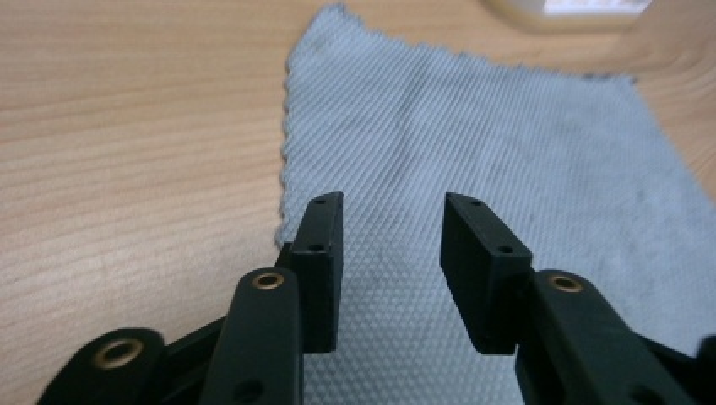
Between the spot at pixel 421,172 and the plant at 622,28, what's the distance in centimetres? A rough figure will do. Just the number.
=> not in this picture
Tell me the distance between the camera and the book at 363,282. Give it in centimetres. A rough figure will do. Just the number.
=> can't see any book
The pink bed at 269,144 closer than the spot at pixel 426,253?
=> no pink bed visible
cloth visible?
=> yes
